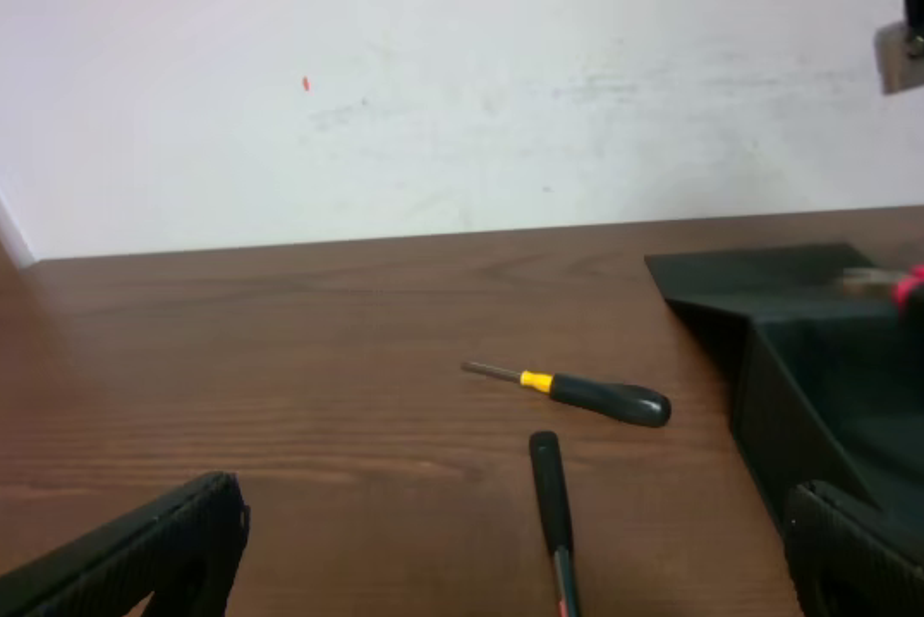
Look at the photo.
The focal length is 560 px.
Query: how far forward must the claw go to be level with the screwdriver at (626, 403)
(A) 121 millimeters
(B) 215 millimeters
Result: (B) 215 millimeters
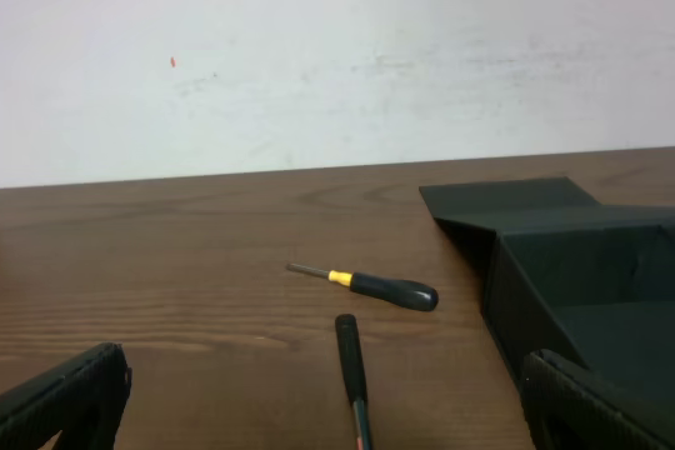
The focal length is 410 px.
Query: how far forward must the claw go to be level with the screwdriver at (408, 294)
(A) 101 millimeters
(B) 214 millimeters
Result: (B) 214 millimeters
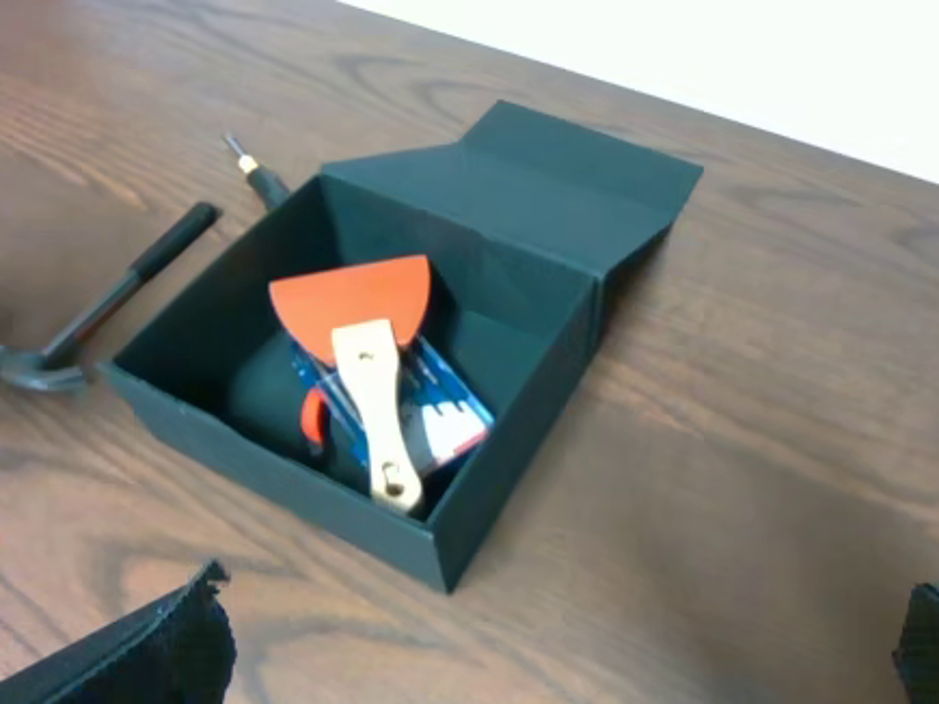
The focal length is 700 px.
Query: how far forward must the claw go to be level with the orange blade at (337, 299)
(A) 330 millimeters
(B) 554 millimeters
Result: (A) 330 millimeters
